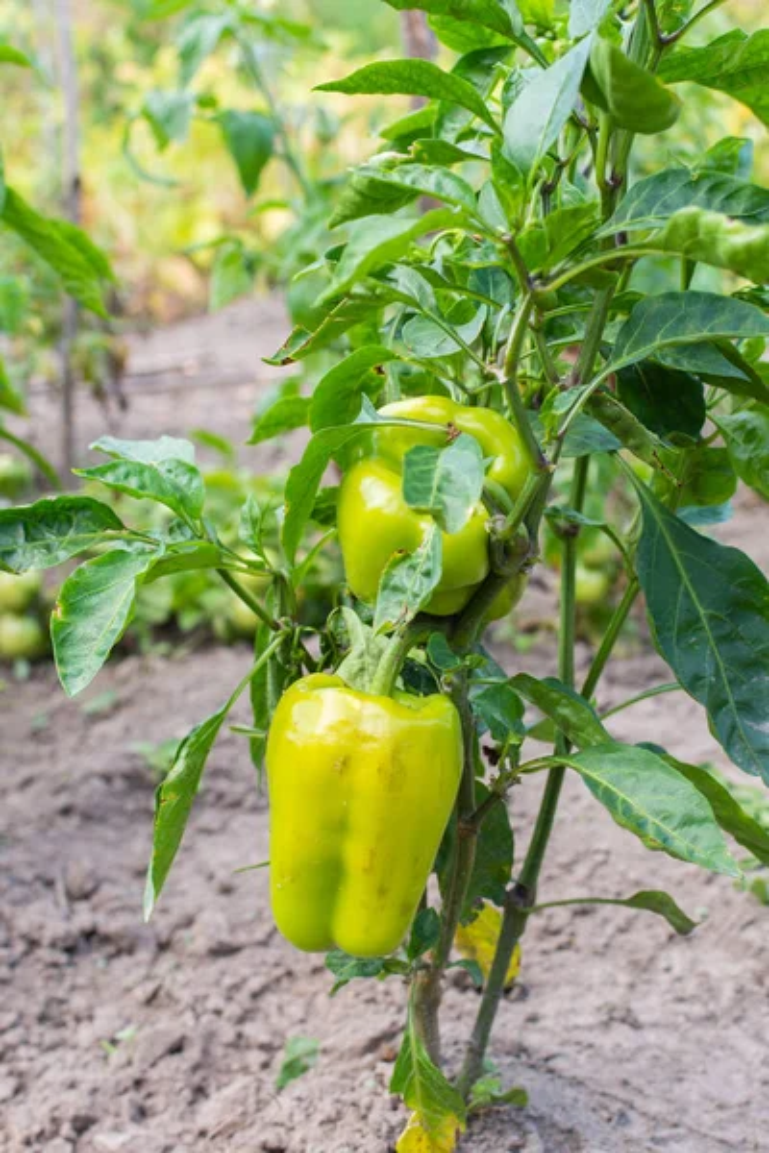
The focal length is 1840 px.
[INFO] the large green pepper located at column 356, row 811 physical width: 0.068 m.
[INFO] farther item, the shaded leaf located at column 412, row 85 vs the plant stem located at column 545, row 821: The plant stem.
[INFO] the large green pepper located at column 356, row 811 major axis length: 0.098 m.
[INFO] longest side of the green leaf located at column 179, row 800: 0.096 m.
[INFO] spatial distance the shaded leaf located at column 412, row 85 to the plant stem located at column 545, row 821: 0.341 m.
